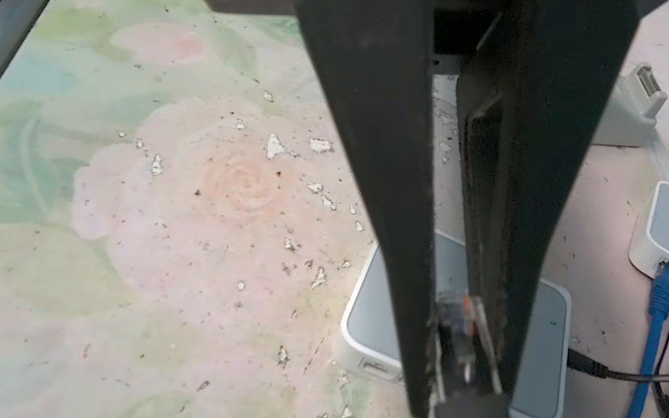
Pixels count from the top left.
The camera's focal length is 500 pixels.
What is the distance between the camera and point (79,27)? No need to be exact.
Point (79,27) sits about 31cm away.
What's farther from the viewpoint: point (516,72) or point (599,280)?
Point (599,280) is deeper.
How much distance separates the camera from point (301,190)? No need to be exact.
Roughly 28cm.
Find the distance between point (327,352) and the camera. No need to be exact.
Roughly 23cm.
